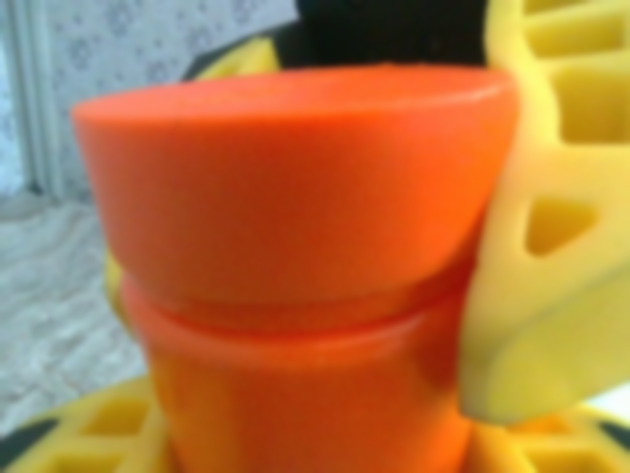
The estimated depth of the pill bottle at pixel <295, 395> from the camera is forty-five millimetres.
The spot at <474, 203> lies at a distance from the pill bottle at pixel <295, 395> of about twenty-nine millimetres.
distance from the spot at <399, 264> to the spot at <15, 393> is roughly four hundred eighty-four millimetres
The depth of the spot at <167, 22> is five hundred fifty-six millimetres.
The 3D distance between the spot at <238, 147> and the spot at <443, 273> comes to twenty-seven millimetres.
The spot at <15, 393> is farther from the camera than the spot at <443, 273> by three hundred thirty-four millimetres.
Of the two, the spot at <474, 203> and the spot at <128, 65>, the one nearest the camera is the spot at <474, 203>.
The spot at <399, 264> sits forty-one millimetres from the camera.
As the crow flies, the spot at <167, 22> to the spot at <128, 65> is ninety-four millimetres.
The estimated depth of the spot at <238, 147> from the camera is thirty-three millimetres.
